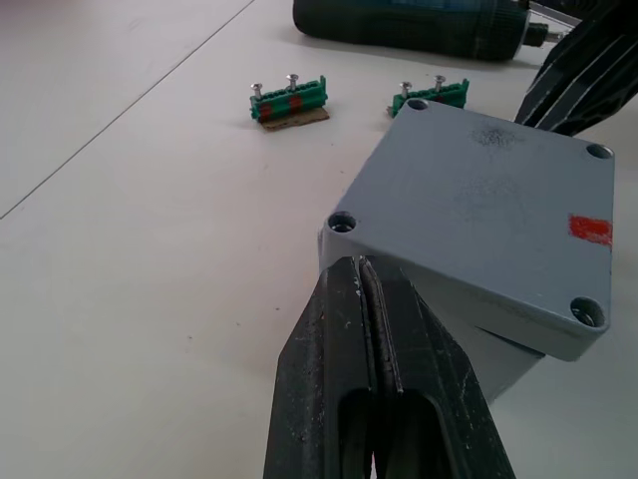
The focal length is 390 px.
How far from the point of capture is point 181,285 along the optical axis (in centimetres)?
16.6

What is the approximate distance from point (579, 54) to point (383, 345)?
0.466 feet

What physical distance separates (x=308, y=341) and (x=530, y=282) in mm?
58

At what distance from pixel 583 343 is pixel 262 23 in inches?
13.85

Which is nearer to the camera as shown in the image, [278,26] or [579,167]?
[579,167]

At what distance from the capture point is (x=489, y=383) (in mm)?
114

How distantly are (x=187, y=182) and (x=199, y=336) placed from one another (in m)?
0.094

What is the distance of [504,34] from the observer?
0.265 metres

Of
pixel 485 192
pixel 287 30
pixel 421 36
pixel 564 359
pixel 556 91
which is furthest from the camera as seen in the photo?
pixel 287 30

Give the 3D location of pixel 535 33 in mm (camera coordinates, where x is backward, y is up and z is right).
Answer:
(-267, 141, 150)

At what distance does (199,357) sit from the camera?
14.5 cm

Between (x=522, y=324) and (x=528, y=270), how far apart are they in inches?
0.52

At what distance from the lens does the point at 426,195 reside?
4.45 inches

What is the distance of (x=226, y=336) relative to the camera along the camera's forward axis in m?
0.150

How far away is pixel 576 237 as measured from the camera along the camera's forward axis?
10.3cm

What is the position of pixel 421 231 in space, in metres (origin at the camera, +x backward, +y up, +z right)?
(-0.104, 0.002, 0.027)

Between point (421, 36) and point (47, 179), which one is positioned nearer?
point (47, 179)

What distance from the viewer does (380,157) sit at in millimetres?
124

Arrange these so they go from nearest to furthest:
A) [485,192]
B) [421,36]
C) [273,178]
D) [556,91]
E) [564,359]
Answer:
[564,359] → [485,192] → [556,91] → [273,178] → [421,36]

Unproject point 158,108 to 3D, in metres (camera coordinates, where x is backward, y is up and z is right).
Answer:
(-0.259, 0.086, -0.108)

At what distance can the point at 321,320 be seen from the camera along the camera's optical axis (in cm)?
7.3

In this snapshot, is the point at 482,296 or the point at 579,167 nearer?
the point at 482,296
